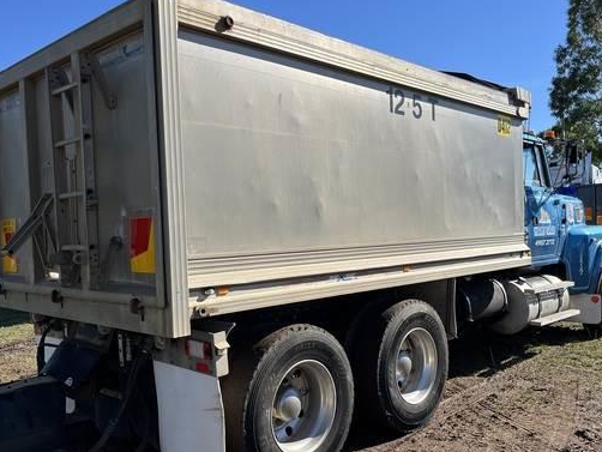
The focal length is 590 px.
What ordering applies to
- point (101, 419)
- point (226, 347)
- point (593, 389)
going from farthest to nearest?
point (593, 389)
point (101, 419)
point (226, 347)

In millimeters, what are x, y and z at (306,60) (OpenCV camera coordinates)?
(37, -1174, 4216)

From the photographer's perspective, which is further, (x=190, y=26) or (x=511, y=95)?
(x=511, y=95)

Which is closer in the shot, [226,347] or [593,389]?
[226,347]

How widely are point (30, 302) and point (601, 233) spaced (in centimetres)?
785

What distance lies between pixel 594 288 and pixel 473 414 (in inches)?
157

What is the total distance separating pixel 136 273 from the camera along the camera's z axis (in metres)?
3.46

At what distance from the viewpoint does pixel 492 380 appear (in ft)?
21.1

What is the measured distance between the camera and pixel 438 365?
5.26m

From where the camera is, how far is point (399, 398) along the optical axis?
4745 mm

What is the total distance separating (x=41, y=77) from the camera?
4127mm

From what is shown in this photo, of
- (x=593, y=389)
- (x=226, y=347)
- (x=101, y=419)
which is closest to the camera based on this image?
(x=226, y=347)

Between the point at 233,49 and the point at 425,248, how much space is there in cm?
254

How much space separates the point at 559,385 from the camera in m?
6.20

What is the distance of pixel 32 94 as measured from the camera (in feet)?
13.8

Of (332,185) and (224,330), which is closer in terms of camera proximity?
(224,330)

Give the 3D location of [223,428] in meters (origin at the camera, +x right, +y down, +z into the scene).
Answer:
(-0.45, 1.19, 3.41)

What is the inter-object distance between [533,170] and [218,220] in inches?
209

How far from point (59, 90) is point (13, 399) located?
1983mm

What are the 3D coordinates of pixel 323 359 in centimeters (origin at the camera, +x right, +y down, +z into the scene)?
(15, 92, 405)

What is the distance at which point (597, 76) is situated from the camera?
28509 mm

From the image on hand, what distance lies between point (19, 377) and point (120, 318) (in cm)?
411

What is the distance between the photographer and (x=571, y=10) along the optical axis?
96.1ft
